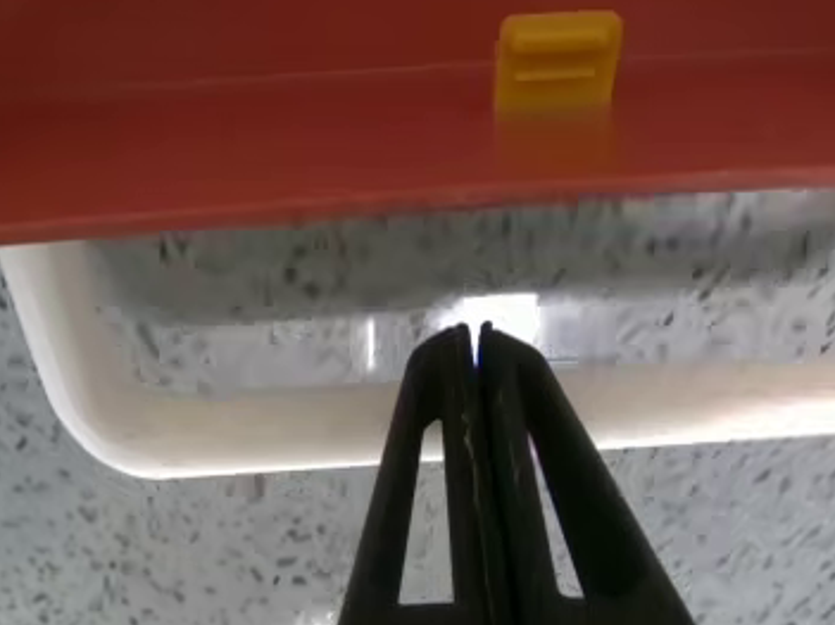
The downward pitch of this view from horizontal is 65°.
